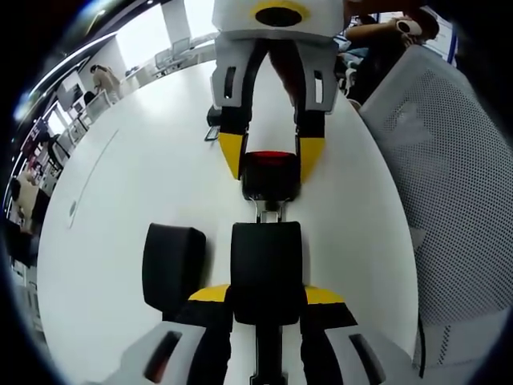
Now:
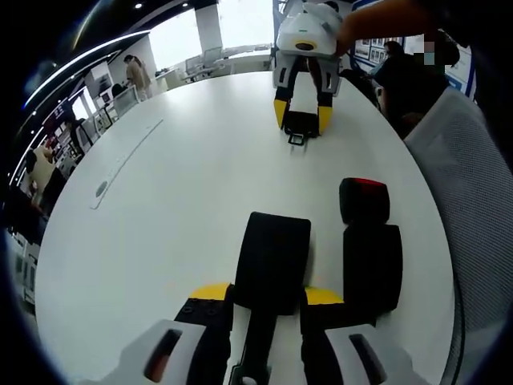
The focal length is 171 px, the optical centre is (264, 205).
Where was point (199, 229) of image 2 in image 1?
[130, 232]
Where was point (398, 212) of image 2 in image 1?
[336, 196]
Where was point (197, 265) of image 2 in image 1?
[130, 264]
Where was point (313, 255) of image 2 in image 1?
[216, 253]
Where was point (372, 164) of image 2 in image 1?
hidden
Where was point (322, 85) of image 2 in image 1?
moved
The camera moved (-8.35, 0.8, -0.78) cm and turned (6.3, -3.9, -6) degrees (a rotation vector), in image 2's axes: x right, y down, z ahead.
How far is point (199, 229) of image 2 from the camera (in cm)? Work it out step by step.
Same point in image 1: (130, 232)
Lens distortion: too large to triangulate
Depth ≈ 17.2 cm
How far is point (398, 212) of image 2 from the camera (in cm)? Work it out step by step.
Same point in image 1: (336, 196)
Lens distortion: too large to triangulate
Depth ≈ 16.5 cm
